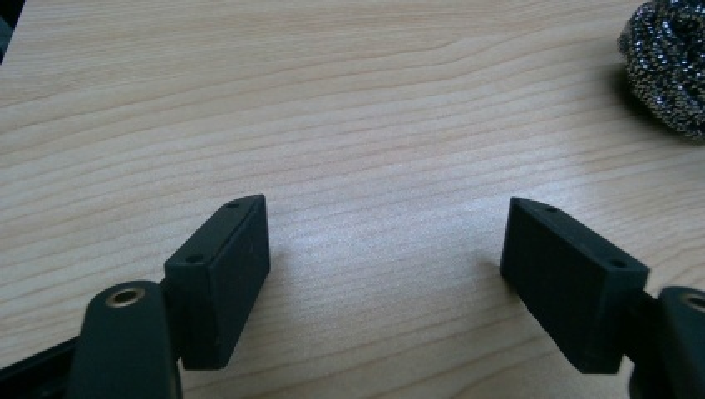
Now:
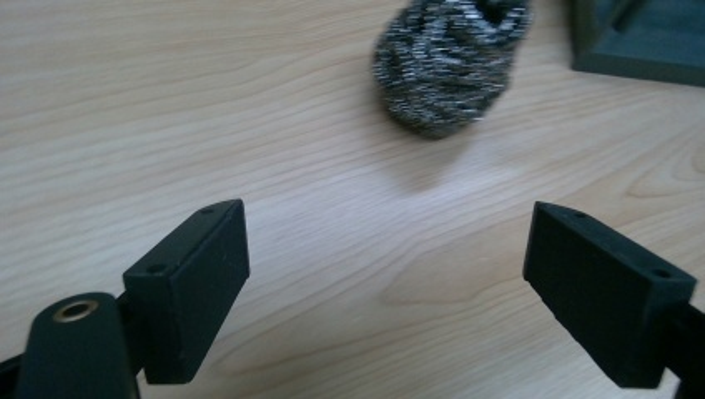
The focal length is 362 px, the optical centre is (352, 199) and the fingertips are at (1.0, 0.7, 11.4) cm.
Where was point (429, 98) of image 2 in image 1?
out of view
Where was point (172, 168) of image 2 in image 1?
[375, 151]
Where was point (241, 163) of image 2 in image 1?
[454, 153]
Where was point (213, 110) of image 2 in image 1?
[416, 90]
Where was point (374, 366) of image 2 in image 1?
out of view
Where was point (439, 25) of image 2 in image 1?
out of view
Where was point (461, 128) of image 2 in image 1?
out of view
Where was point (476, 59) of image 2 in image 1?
out of view
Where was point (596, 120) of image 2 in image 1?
out of view
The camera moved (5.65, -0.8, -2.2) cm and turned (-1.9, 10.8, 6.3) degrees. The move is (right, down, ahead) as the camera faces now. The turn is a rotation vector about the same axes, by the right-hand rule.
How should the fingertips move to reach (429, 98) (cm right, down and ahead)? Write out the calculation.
Same point in image 1: out of view, so can't triangulate
Depth ≈ 14.5 cm
Right of the camera = (x - centre x) * depth / focal length = (429 - 352) * 14.5 / 362 = 3.1 cm
Down from the camera = (y - centre y) * depth / focal length = (98 - 199) * 14.5 / 362 = -4.0 cm
Offset = (right, down, depth) - fingertips = (3.1, -4.0, 14.5) - (1.0, 0.7, 11.4) = (2.1, -4.7, 3.1) cm
Between the fingers? no
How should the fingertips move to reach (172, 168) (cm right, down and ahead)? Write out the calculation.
Same point in image 1: (375, 151)
Lens distortion: small
Corrected for the turn = (375, 151) rotated by (1.9, -10.8, -6.3) degrees = (300, 140)
Parallax in x = 300 - 172 = 128 px
Pixels from centre = 300 - 352 = -52 px
Depth = (focal length * move right - pixels from centre * move ahead) / parallax = (362 * 5.65 - (-52) * (-2.2)) / 128 = (2045.3 - 114.4) / 128 = 1930.9 / 128 = 15.1 cm
Right of the camera = (x - centre x) * depth / focal length = (172 - 352) * 15.1 / 362 = -7.5 cm
Down from the camera = (y - centre y) * depth / focal length = (168 - 199) * 15.1 / 362 = -1.3 cm
Offset = (right, down, depth) - fingertips = (-7.5, -1.3, 15.1) - (1.0, 0.7, 11.4) = (-8.5, -2.0, 3.7) cm
Between the fingers? no
